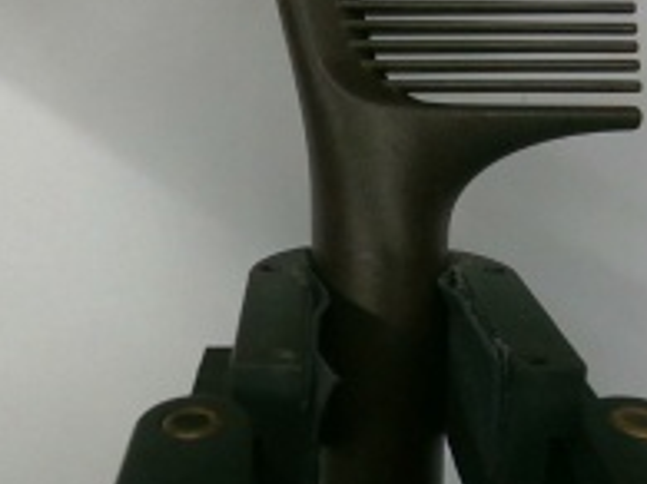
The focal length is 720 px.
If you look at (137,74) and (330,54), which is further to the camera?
(137,74)

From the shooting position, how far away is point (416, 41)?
0.077 meters

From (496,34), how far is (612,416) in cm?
4.0

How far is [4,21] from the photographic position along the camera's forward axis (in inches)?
7.26

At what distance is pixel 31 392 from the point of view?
168mm

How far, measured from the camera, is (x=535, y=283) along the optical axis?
0.547ft

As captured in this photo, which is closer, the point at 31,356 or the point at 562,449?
the point at 562,449

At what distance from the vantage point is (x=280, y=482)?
2.62 inches

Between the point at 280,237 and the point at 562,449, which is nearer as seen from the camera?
the point at 562,449

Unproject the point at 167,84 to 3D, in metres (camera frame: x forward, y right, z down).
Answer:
(0.179, -0.039, -0.039)

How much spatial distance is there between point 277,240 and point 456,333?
98 mm

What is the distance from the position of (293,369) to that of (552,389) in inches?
0.91

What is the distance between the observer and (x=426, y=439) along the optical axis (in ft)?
0.263

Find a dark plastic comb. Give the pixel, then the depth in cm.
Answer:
(396, 203), 7.6 cm

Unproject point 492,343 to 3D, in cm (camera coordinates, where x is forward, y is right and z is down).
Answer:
(6.8, 1.6, 1.0)

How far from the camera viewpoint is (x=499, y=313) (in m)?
0.072

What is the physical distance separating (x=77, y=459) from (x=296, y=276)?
4.30 inches

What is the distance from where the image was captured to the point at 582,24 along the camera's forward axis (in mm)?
78
